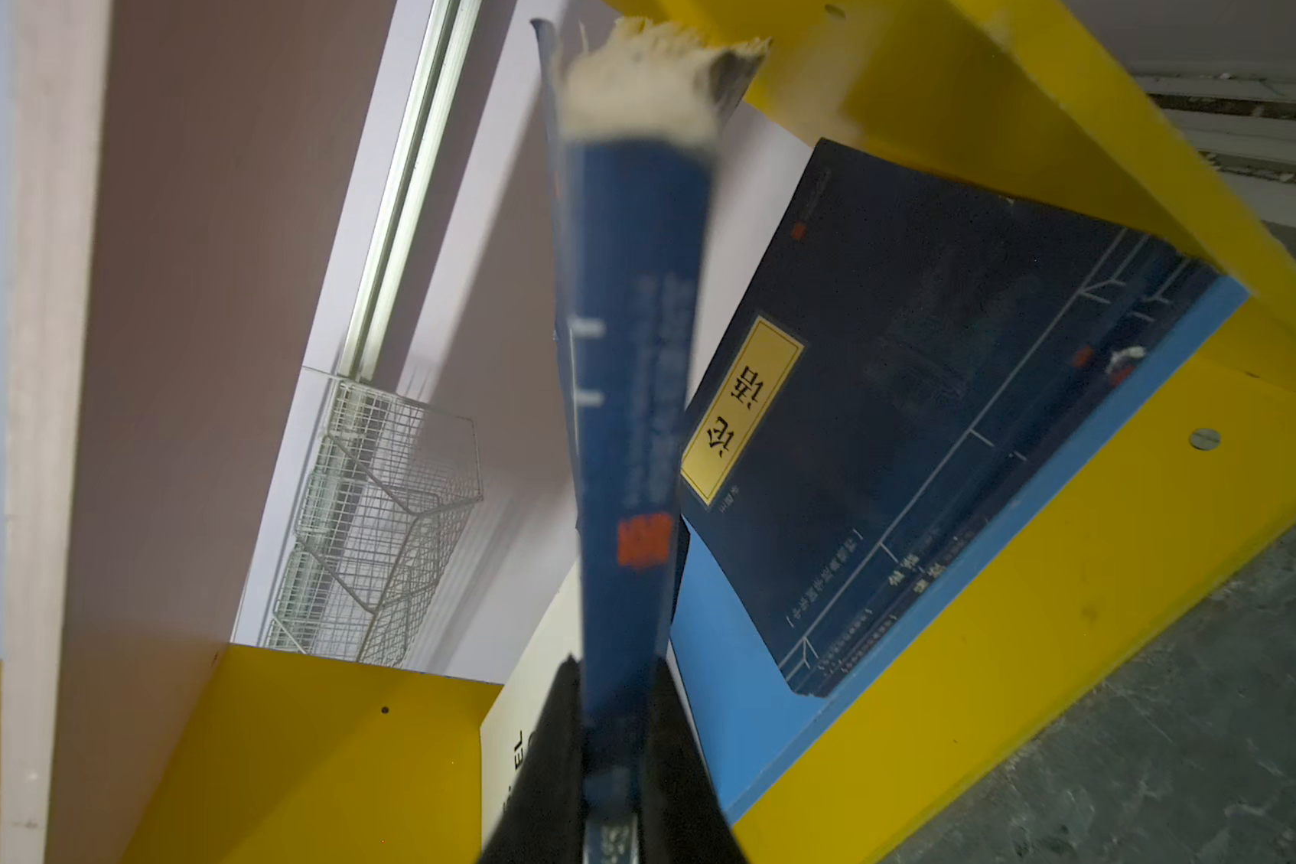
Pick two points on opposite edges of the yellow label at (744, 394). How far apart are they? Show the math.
Actual span ≈ 9.0 cm
Opposite edges: (692, 488), (782, 329)
Apparent span = sqrt((782 - 692)^2 + (488 - 329)^2) = 183 px
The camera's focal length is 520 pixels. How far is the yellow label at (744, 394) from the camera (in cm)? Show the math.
Depth = focal length * actual span / apparent span = 520 * 9.0 / 183 = 25.6 cm
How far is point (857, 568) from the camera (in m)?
0.20
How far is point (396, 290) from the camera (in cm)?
43.2
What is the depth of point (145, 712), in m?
0.23
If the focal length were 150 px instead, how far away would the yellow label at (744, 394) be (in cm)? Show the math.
Depth = focal length * actual span / apparent span = 150 * 9.0 / 183 = 7.4 cm
